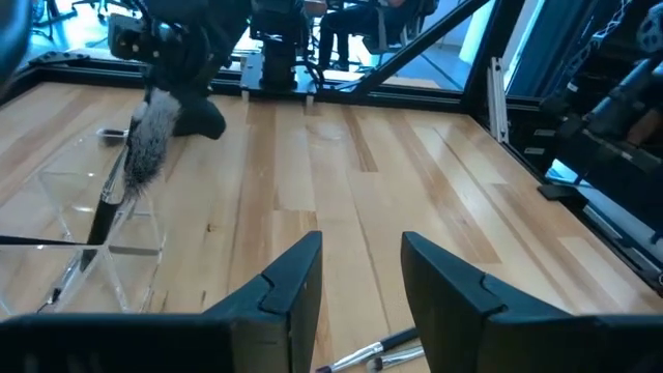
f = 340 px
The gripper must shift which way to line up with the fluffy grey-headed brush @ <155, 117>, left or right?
left
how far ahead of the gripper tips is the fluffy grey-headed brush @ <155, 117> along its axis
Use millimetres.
approx. 104 millimetres
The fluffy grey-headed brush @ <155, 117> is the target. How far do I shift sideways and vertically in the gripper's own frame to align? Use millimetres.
left: 116 millimetres, up: 28 millimetres
